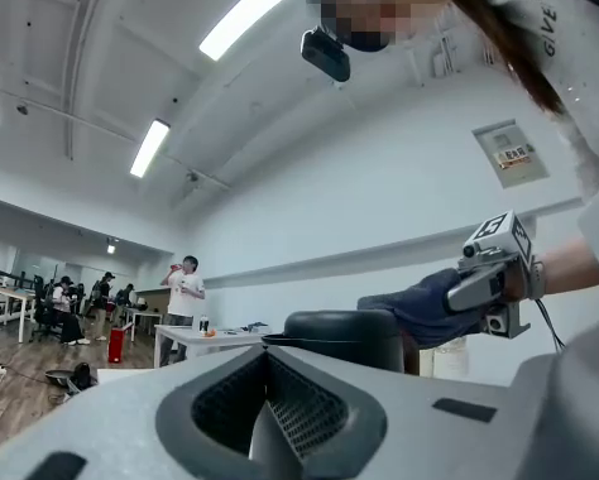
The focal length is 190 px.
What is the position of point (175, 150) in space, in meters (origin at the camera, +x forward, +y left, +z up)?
(2.496, 1.902, 1.464)

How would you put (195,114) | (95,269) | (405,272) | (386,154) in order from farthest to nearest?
(95,269) → (195,114) → (386,154) → (405,272)

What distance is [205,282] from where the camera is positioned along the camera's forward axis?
118.08 inches

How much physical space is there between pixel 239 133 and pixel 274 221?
1445 millimetres

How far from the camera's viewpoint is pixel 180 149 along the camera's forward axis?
2563mm

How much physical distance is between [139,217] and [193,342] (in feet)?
11.233

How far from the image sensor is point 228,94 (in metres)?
1.969

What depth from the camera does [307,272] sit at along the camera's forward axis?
1979 millimetres

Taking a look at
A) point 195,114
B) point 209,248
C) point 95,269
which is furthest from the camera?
point 95,269

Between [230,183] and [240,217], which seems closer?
[240,217]

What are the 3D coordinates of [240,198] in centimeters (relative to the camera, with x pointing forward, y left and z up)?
(286.7, 90.2, 65.5)

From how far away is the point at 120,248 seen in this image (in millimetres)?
4615

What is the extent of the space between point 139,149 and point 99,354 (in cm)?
321.1

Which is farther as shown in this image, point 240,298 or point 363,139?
point 240,298

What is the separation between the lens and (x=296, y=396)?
0.069 m

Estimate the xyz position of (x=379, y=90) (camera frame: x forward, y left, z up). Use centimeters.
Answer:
(192.2, -98.9, 173.7)

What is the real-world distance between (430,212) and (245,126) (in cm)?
243.7

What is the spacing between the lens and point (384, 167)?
1.724 metres

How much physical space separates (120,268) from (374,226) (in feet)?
23.179

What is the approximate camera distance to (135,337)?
133.38 inches

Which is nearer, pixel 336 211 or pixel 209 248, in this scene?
pixel 336 211

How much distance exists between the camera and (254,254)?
7.707ft

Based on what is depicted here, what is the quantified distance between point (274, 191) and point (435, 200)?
1779mm
